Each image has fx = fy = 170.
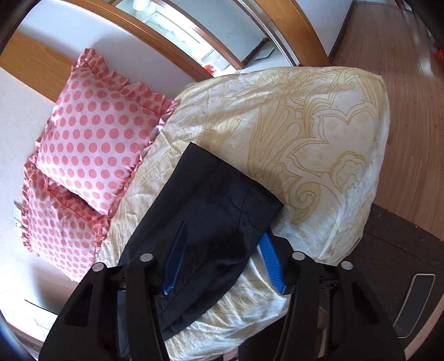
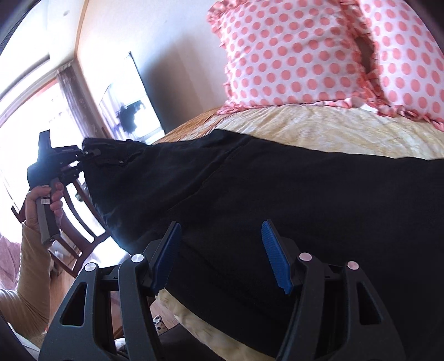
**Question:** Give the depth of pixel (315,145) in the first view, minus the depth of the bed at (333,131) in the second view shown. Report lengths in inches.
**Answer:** -4.4 inches

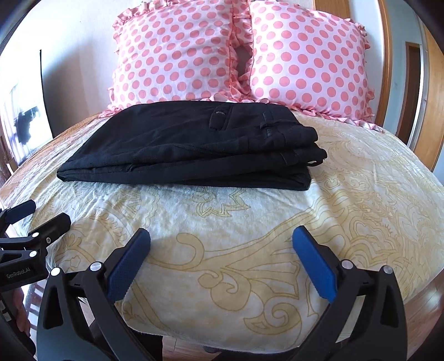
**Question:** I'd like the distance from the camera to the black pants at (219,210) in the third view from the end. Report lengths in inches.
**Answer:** 5.4 inches

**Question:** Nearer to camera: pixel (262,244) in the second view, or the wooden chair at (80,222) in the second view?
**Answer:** Pixel (262,244) in the second view

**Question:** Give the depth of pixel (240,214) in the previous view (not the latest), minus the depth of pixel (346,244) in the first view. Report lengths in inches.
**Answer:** 2.9 inches

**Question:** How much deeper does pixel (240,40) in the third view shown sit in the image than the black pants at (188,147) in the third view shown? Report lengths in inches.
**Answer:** 10.1 inches

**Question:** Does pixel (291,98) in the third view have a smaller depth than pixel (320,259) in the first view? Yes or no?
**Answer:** No

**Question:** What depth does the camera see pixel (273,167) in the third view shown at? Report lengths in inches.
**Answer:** 5.6 inches

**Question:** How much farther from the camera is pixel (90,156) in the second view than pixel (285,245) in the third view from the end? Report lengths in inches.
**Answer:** 7.2 inches

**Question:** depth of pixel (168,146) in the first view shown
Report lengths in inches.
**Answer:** 12.3 inches

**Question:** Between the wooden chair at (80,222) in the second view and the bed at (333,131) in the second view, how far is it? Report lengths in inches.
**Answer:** 35.9 inches

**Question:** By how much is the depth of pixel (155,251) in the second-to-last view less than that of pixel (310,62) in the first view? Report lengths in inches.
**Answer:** 42.2 inches

